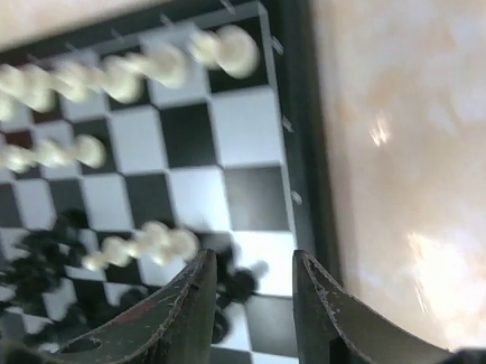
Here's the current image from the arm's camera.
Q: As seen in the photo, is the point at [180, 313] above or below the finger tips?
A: The point at [180, 313] appears below the finger tips in the photo.
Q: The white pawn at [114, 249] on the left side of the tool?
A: Yes.
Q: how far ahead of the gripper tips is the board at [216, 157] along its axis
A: 65 mm forward.
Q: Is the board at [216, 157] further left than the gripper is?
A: Yes.
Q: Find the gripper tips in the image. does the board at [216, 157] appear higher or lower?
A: In the image, the board at [216, 157] appears higher than the gripper tips.
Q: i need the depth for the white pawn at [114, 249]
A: The white pawn at [114, 249] sits about 247 mm away.
